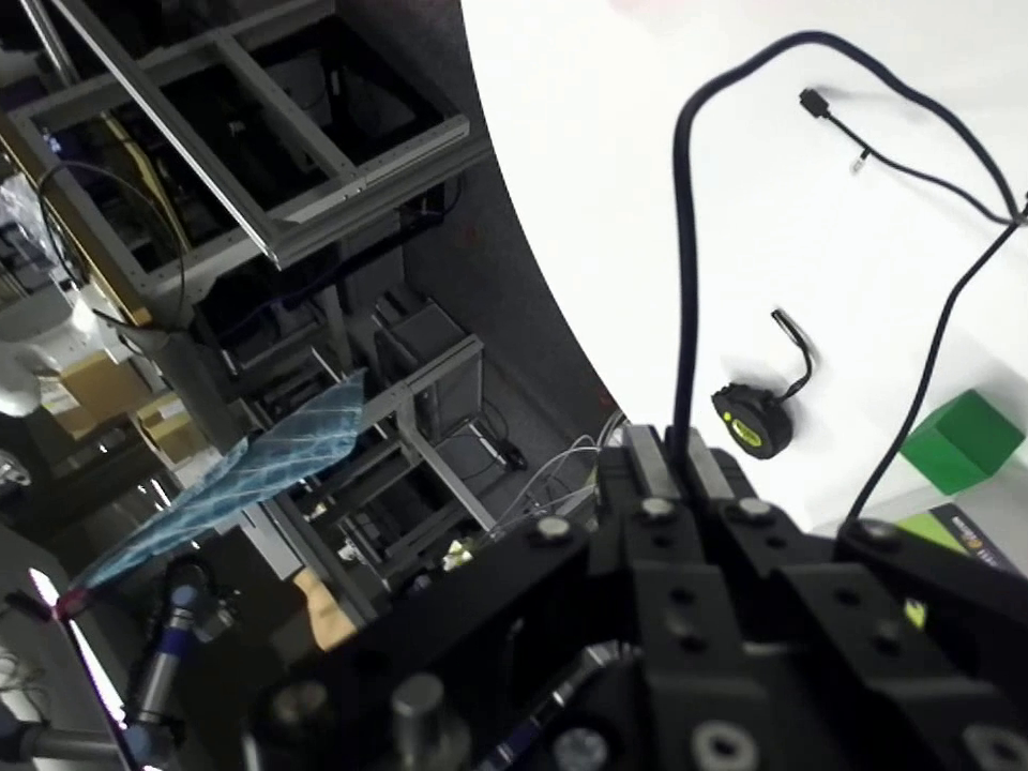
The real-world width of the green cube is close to 2.8 in.
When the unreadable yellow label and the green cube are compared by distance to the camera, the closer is the green cube.
